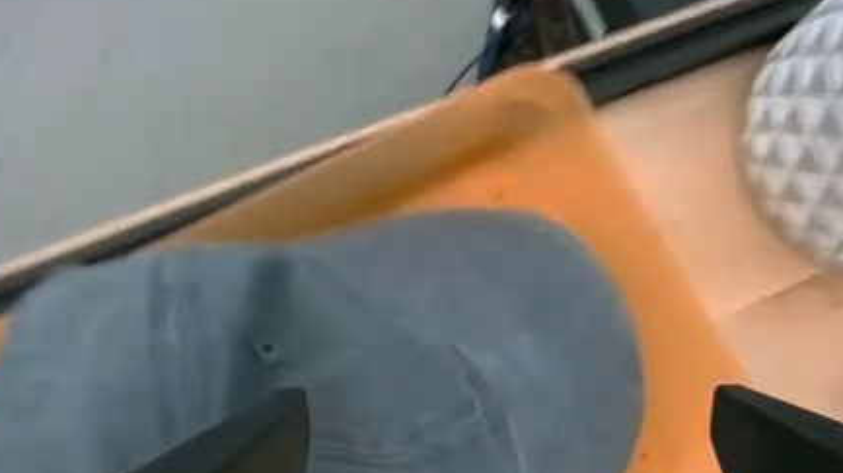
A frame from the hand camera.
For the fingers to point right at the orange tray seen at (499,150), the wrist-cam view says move up.
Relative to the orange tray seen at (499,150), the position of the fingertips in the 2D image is lower.
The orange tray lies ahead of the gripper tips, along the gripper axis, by 18.3 cm.
